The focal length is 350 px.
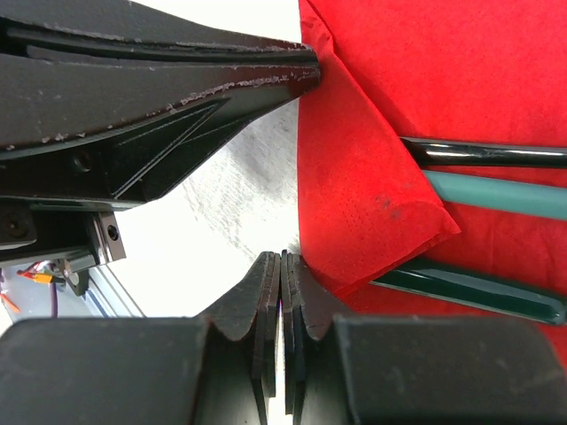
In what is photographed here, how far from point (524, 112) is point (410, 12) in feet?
0.14

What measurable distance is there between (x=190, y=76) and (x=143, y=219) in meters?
0.18

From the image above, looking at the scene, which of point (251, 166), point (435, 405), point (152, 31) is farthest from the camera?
point (251, 166)

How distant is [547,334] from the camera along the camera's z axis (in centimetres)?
9.6

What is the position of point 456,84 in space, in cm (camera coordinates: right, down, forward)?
(5.0, -3.6, 9.8)

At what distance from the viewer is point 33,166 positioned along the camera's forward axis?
0.08 metres

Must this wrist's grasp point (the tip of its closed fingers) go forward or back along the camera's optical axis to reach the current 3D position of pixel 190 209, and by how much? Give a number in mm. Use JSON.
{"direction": "forward", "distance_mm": 54}

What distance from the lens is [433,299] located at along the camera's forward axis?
0.12 meters

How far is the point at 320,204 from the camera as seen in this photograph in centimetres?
12.9

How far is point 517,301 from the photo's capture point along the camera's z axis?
0.313 ft

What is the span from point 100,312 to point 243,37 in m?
0.35

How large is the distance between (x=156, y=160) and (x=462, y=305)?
0.354 ft

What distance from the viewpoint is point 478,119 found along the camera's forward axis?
96 millimetres

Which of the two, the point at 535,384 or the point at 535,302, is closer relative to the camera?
the point at 535,384

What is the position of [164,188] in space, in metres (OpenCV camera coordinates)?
(-0.044, -0.009, 0.131)

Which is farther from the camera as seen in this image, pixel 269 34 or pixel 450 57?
pixel 269 34

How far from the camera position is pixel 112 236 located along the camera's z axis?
5.08 inches

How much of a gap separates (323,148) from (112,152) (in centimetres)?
7.1

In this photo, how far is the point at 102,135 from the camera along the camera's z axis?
0.07 metres

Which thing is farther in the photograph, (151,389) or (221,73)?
(221,73)

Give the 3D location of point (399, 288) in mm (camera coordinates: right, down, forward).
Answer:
(39, 26, 116)

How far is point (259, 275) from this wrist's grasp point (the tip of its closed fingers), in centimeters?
4.0

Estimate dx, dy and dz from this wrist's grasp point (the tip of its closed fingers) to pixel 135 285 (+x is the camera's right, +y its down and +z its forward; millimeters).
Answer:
(-116, 42, 135)

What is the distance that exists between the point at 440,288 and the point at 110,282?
302 millimetres

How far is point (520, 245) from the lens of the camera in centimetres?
9.7

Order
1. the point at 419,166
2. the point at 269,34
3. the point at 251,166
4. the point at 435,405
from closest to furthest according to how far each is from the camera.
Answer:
the point at 435,405
the point at 419,166
the point at 269,34
the point at 251,166

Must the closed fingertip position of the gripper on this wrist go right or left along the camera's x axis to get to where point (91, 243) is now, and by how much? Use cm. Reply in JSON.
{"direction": "left", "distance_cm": 6.4}
